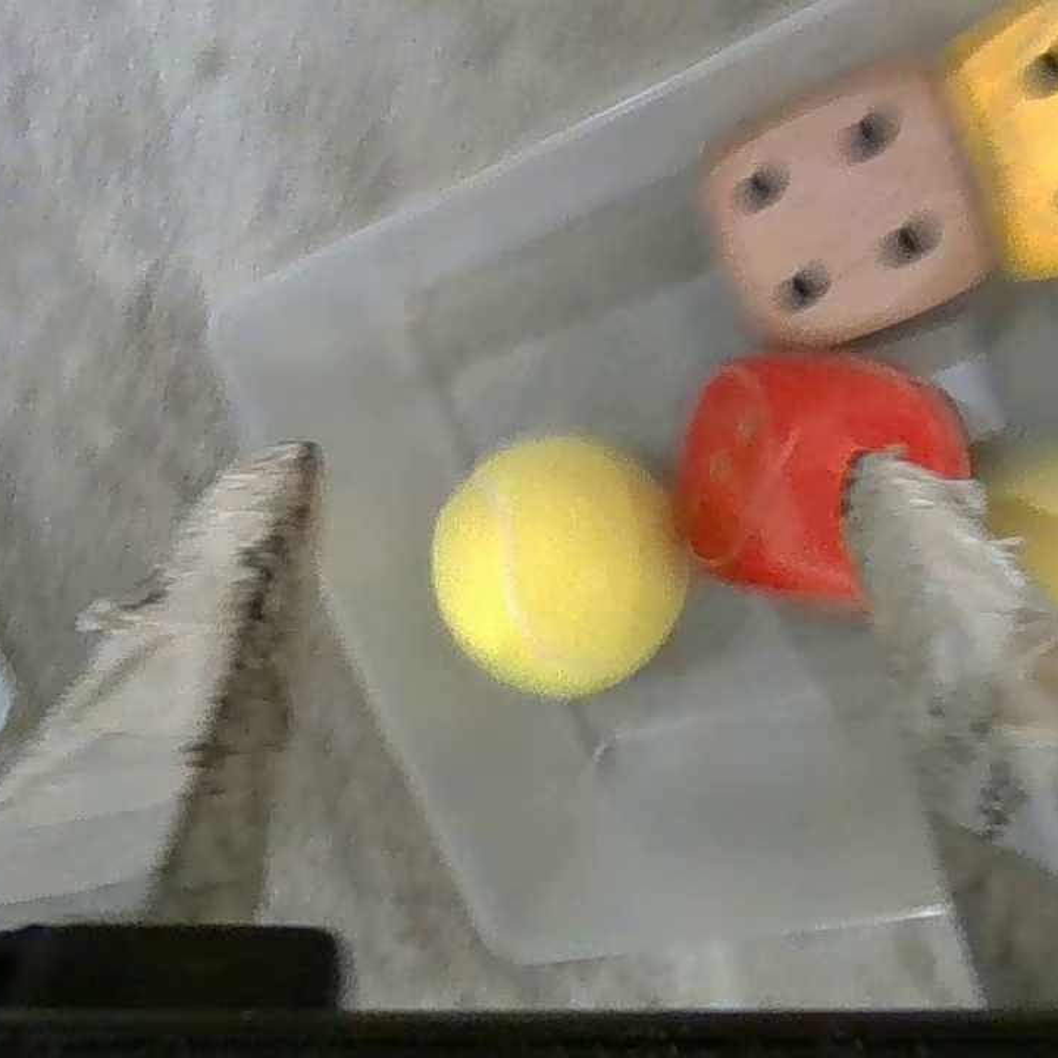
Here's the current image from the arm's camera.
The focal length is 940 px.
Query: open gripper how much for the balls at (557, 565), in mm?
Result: Around 65 mm.
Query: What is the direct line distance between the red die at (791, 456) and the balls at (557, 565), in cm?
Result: Around 5.9 cm.
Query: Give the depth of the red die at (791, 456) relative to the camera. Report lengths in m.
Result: Around 0.209 m.
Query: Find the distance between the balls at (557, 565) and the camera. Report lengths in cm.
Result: Around 22.6 cm.
